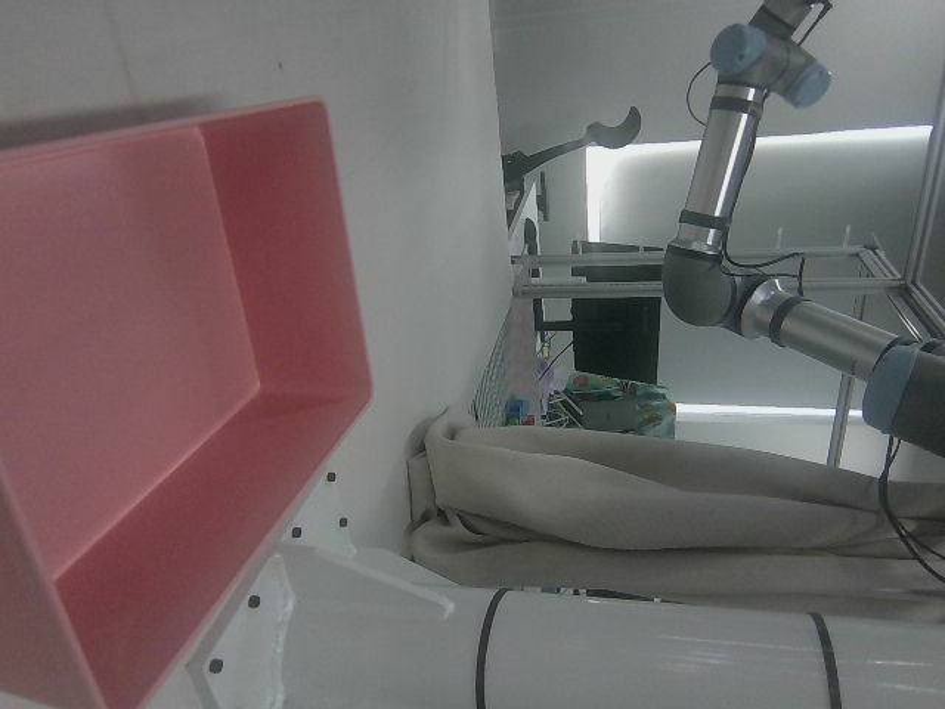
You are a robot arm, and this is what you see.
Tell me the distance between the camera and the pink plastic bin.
About 486 mm.
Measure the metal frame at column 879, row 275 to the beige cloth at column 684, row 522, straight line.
About 1138 mm.
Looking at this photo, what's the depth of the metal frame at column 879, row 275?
About 1680 mm.
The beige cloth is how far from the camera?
About 900 mm.
